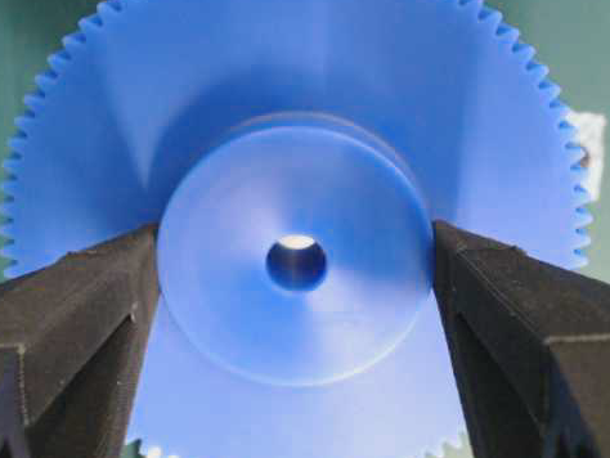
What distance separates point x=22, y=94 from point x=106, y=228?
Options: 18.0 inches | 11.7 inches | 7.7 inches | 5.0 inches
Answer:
5.0 inches
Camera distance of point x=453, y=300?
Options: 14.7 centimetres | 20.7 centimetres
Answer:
14.7 centimetres
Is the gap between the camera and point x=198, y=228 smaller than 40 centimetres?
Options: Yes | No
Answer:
Yes
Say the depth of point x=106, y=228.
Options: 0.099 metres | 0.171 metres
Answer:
0.171 metres
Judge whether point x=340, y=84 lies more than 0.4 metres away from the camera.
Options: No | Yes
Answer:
No
